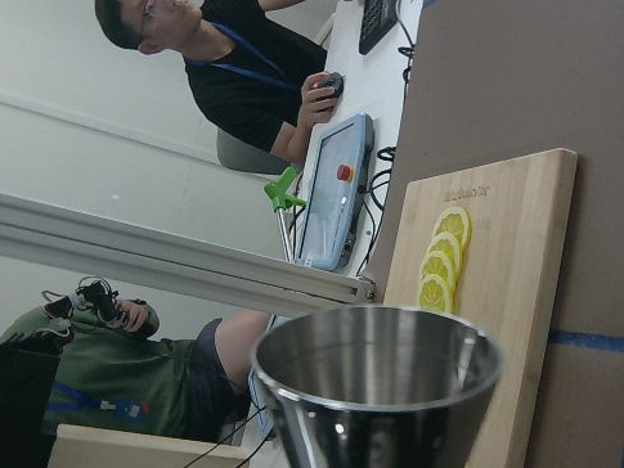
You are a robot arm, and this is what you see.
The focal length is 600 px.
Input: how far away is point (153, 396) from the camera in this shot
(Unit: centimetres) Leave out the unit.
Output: 156.9
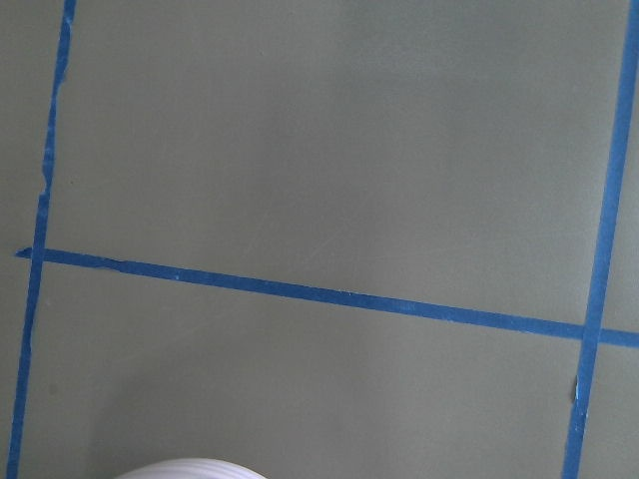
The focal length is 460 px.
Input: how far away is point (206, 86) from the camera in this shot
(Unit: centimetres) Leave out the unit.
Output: 33.7
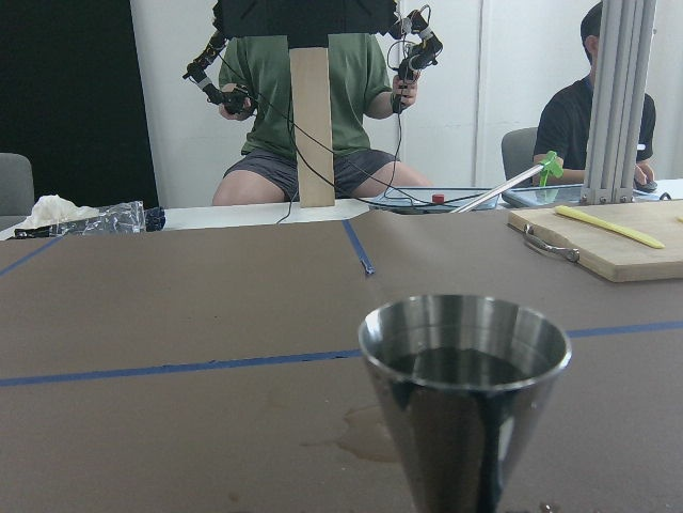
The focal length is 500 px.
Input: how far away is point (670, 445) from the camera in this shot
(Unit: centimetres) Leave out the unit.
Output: 24.4
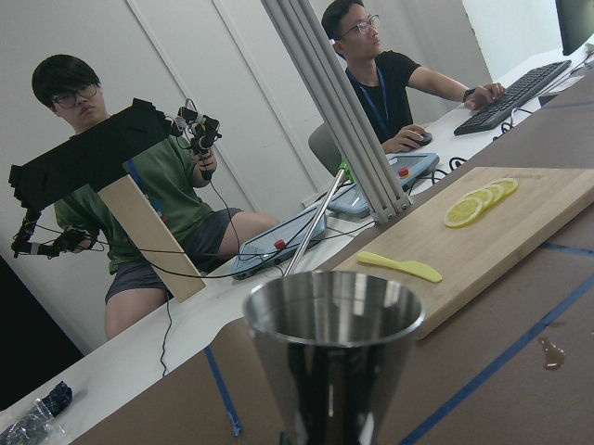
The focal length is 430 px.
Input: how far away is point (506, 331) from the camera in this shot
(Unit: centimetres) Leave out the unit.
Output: 40.8
